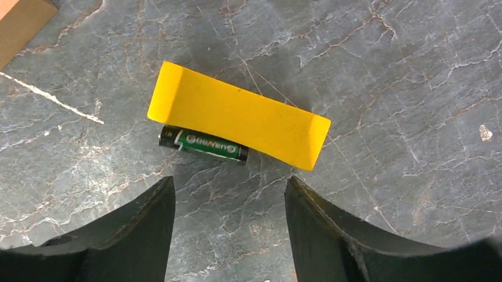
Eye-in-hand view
Does the end effector have to travel left to line up with the green battery at (203, 146)? True or false?
True.
How far in front of the tool tip does the green battery at (203, 146) sit along the approach axis, ignoring sideways offset (centimeters)?
0.9 cm in the pointing direction.
